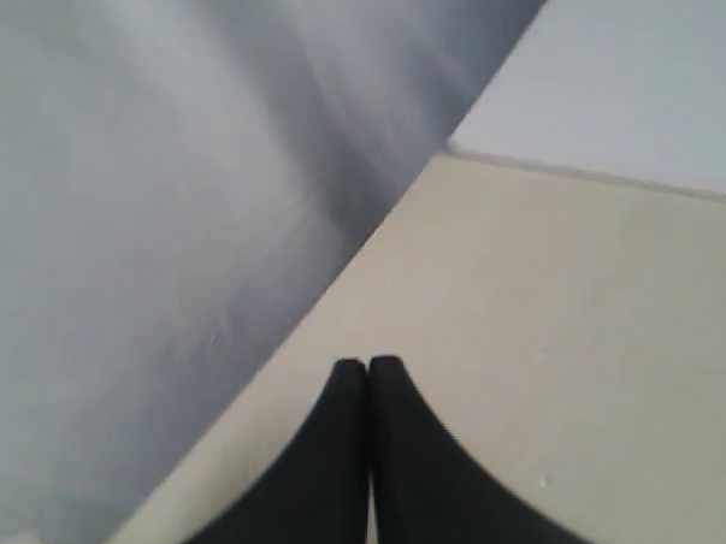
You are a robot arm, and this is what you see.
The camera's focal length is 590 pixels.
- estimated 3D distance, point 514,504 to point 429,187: 603 millimetres
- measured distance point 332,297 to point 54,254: 281 millimetres
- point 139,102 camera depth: 571 millimetres
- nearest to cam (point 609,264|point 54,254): Point 609,264
